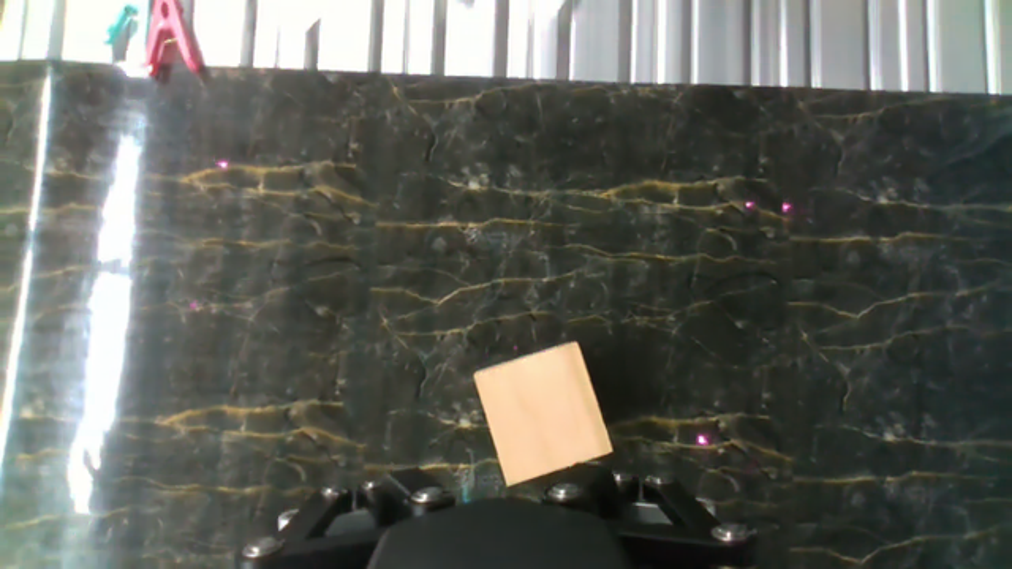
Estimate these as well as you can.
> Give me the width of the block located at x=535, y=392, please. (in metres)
0.06 metres
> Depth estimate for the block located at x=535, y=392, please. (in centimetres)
38 centimetres
